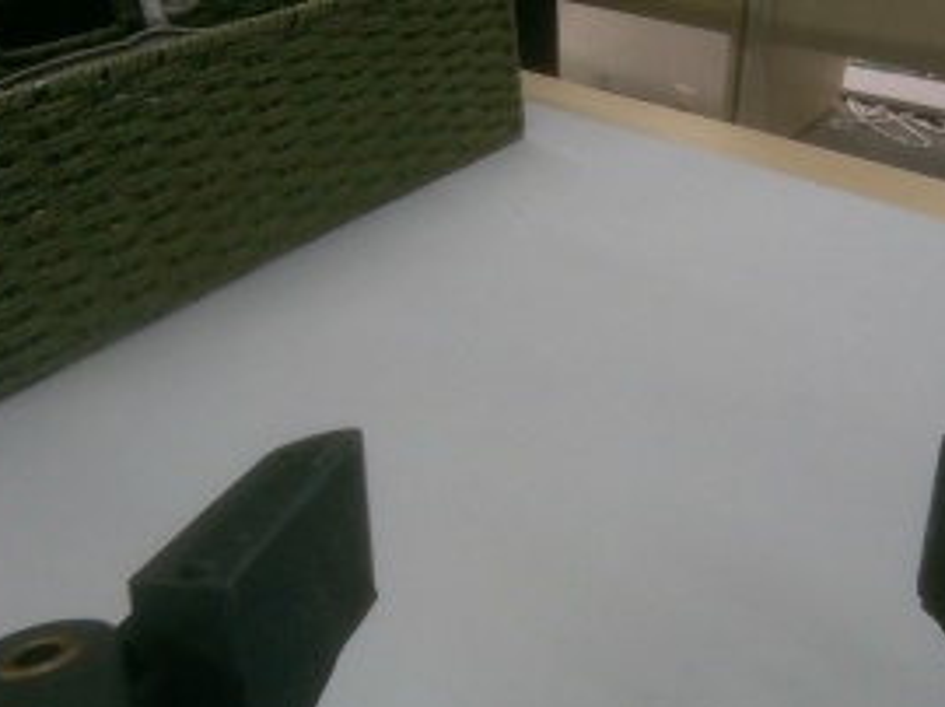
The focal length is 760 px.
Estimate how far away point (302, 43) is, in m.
0.390
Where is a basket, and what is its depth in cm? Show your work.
Position in the image: (61, 201)
Endpoints: (142, 49), (219, 281)
Apparent size = √((219 − 142)² + (281 − 49)²) = 244 px
Physical size ≈ 11.4 cm
Depth = focal length × physical size ÷ apparent size = 760 × 11.4 ÷ 244 = 35.5 cm
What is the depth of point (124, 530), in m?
0.291
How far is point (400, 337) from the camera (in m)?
0.374
